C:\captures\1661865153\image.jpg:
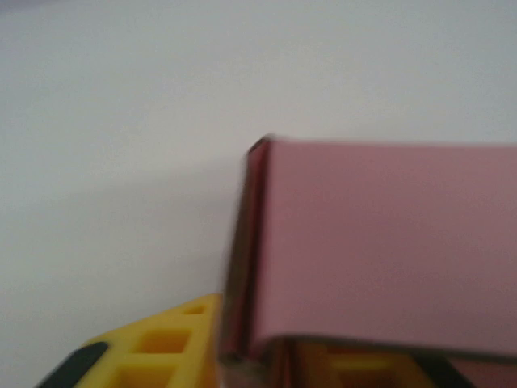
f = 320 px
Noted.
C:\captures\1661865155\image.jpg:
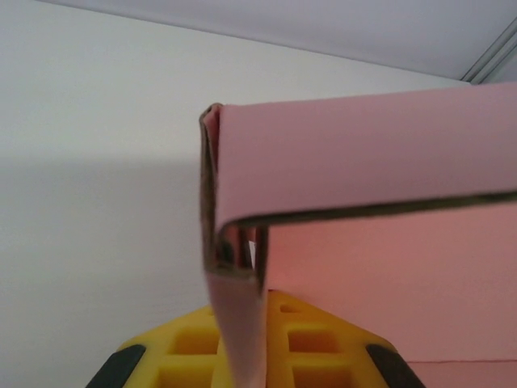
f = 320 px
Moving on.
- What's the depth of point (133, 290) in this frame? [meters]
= 0.198
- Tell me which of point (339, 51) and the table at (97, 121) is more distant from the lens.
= point (339, 51)
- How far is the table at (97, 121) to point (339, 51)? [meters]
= 0.450
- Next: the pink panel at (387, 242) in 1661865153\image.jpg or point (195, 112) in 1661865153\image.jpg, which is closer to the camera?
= pink panel at (387, 242) in 1661865153\image.jpg
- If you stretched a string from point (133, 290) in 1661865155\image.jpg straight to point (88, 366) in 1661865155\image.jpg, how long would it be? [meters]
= 0.046
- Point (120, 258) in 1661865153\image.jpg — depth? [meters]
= 0.155
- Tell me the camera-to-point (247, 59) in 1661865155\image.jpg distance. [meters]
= 0.419
